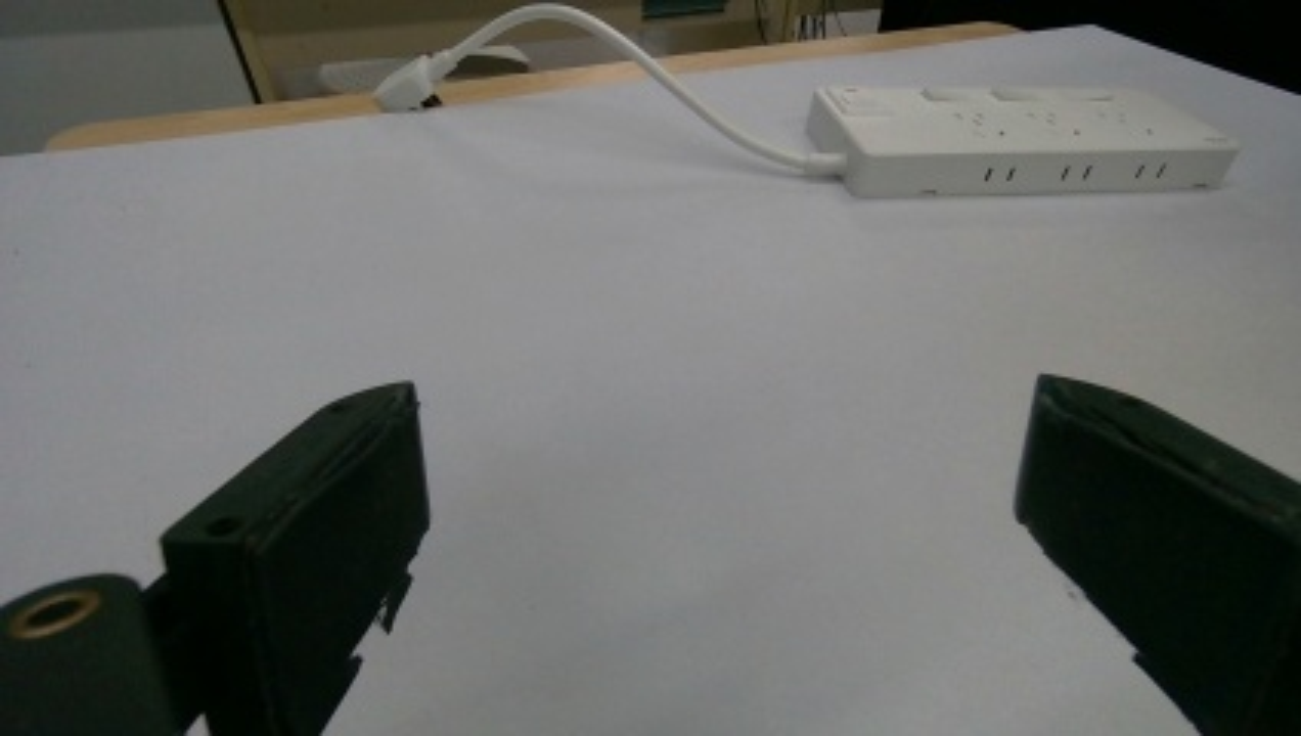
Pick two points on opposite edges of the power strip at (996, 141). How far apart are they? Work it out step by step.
True span ≈ 22.3 cm
Edge pixels: (814, 141), (1235, 141)
Span in the image = 1235 - 814 = 421 px
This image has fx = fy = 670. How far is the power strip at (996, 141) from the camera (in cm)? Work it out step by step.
Depth = focal length * true span / span in the image = 670 * 22.3 / 421 = 35.5 cm
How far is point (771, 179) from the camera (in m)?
0.349
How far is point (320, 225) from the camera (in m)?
0.295
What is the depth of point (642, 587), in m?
0.172
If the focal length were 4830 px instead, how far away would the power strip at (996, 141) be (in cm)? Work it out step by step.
Depth = focal length * true span / span in the image = 4830 * 22.3 / 421 = 255.8 cm
